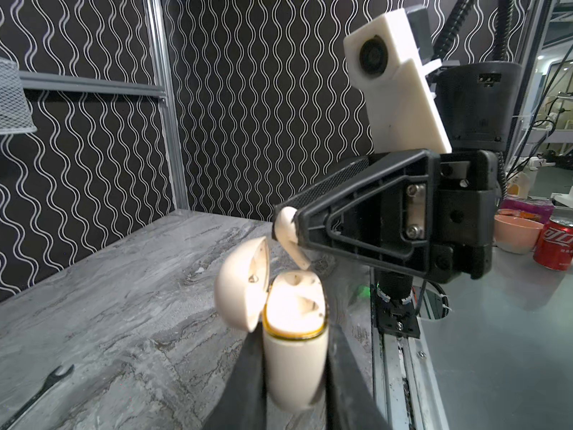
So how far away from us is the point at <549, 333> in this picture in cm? 41.8 cm
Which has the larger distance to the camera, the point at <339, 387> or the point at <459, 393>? the point at <459, 393>
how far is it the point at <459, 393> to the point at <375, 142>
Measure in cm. 37.5 cm
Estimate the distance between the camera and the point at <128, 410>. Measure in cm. 33.7 cm
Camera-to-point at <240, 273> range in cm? 7.8 cm
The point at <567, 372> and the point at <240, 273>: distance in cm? 56.4 cm
